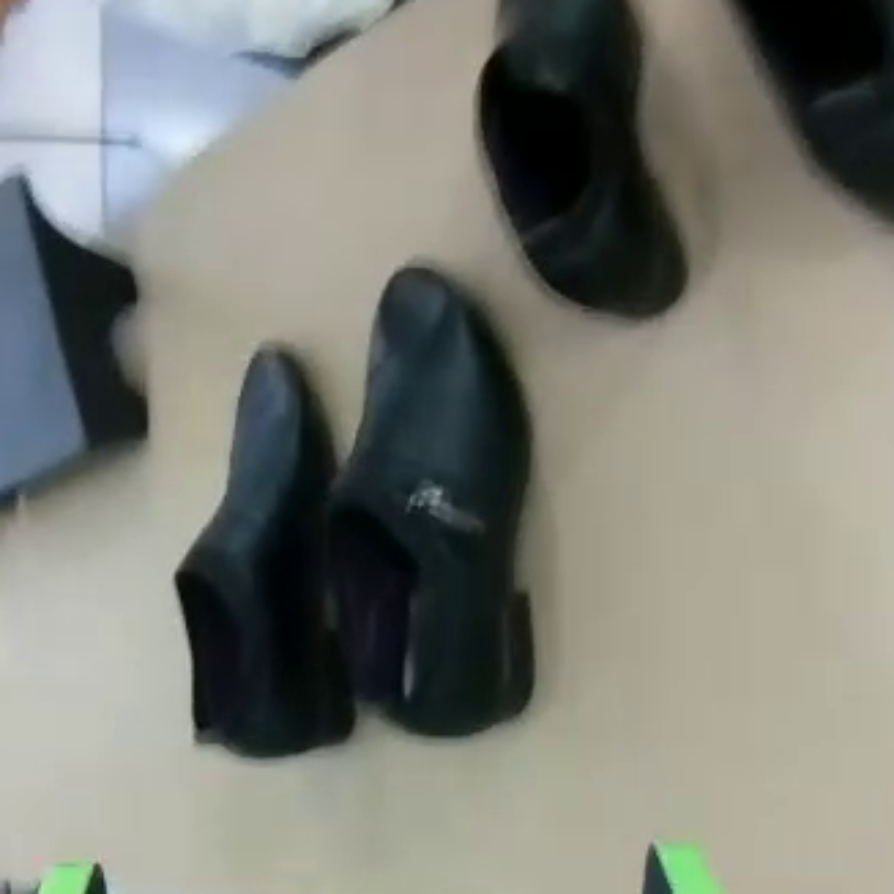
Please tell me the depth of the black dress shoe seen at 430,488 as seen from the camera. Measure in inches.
Roughly 19.5 inches from the viewpoint.
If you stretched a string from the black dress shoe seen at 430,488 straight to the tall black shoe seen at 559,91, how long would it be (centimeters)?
That's roughly 20.5 centimeters.
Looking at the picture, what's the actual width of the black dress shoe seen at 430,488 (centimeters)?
Close to 10.1 centimeters.
